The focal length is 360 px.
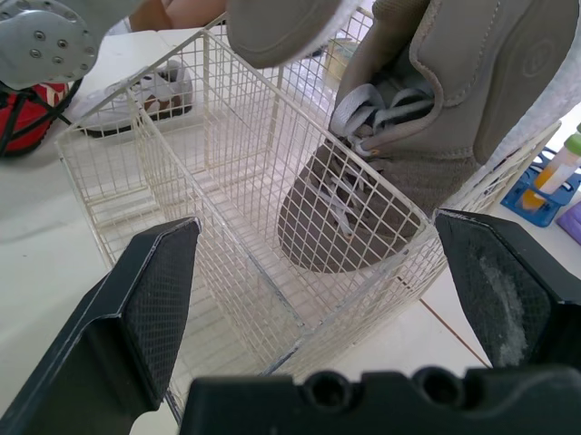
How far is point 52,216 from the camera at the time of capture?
0.353 metres

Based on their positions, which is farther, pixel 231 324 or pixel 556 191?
pixel 556 191

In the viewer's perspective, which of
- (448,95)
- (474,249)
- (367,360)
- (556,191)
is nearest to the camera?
(474,249)

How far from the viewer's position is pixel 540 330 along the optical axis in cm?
6.0

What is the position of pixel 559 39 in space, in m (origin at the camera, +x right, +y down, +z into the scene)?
(0.095, -0.062, 0.119)

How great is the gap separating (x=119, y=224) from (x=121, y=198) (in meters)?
0.034

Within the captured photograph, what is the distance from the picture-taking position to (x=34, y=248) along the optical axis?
327mm

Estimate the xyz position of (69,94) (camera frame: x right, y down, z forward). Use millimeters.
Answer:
(-272, -153, 434)

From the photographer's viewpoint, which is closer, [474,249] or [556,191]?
[474,249]

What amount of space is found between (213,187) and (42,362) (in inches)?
14.29

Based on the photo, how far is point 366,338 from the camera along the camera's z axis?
1.041 ft

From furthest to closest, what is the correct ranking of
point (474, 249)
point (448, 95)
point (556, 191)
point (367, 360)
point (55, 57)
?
point (556, 191) → point (367, 360) → point (55, 57) → point (448, 95) → point (474, 249)

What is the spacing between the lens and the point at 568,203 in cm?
46.6

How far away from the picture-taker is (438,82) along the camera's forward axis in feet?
0.428

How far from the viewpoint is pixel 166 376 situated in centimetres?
7.3

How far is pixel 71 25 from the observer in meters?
0.207

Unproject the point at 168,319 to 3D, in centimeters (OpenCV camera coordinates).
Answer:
(-2.6, 2.2, 7.6)

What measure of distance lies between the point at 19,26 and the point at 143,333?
220mm

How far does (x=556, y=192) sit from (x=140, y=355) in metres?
0.528

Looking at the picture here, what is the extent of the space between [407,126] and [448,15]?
4.9 cm

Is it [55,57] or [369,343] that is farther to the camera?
[369,343]

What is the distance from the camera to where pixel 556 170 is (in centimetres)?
42.4
